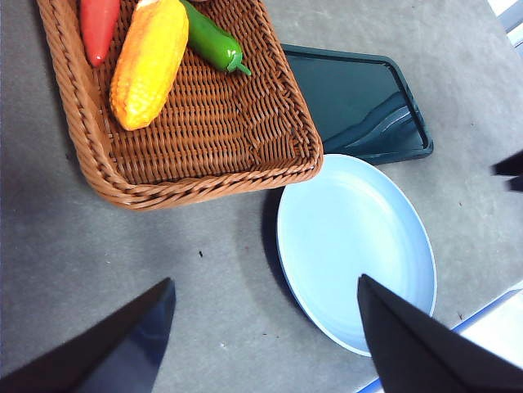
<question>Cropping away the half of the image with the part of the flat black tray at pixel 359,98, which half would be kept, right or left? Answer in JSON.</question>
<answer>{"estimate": "left"}</answer>
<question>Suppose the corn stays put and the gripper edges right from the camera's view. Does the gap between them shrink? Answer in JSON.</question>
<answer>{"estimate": "no"}</answer>
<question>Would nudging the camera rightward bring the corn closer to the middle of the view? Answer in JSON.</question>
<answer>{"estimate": "no"}</answer>
